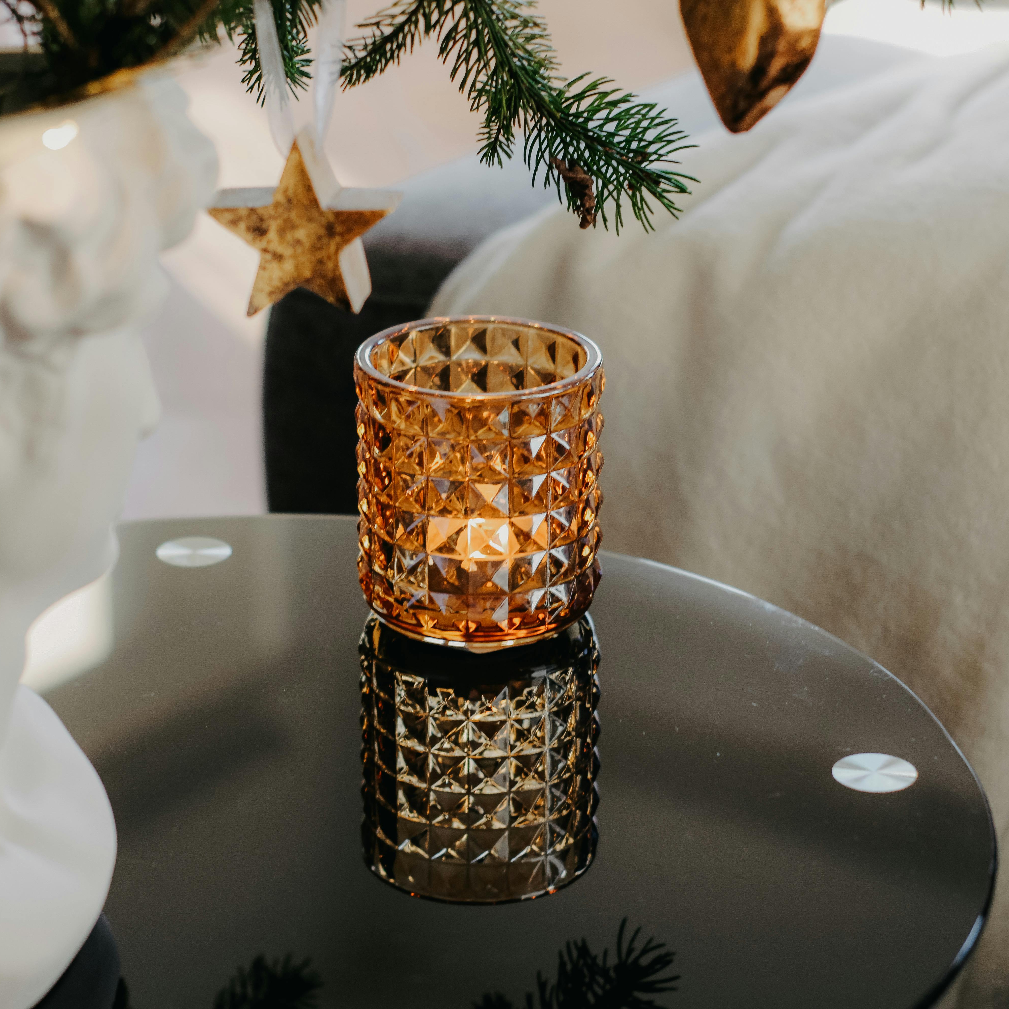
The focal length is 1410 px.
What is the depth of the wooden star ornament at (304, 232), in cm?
62.1
